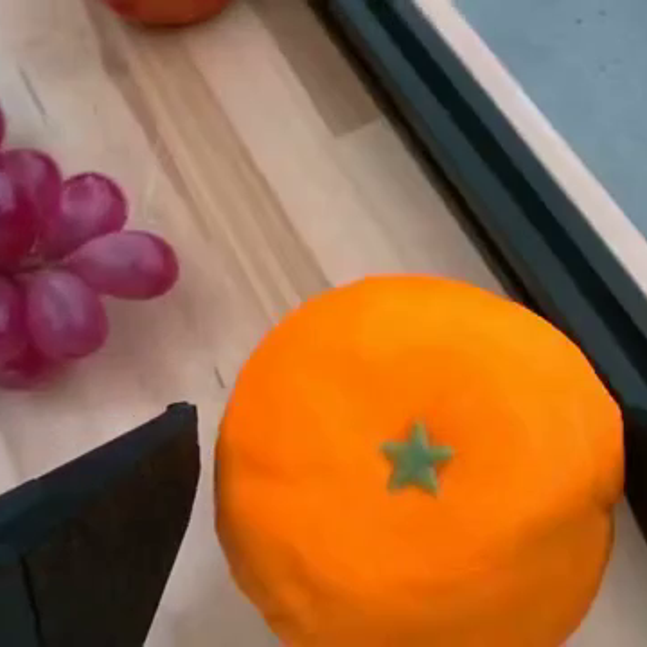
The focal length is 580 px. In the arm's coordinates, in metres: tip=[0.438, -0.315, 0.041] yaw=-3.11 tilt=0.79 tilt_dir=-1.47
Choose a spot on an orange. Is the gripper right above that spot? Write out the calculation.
Orange: pixel (378, 563)
Spot straight below the gripper: (415, 425)
Gap right in the picture ~ -0.007 m
Gap up in the picture ~ -0.025 m
Picture right, in the arm's axes = (cos(yaw), sin(yaw)) = (cos(-3.11), sin(-3.11)) = (-1.000, -0.032)
Picture up, in the arm's axes = (-sin(yaw), cos(yaw)) = (0.032, -1.000)
Move = gap right * picture right + gap up * picture up = -0.007 * (-1.000, -0.032) + (-0.025) * (0.032, -1.000) = (0.006, 0.025) m
Goal = tip + move = (0.438, -0.315) + (0.006, 0.025) = (0.444, -0.290) m
Length of the move = sqrt(0.006**2 + 0.025**2) = 0.026 m
Lined up (within 0.02 m)? 0.026 >= 0.02, so no
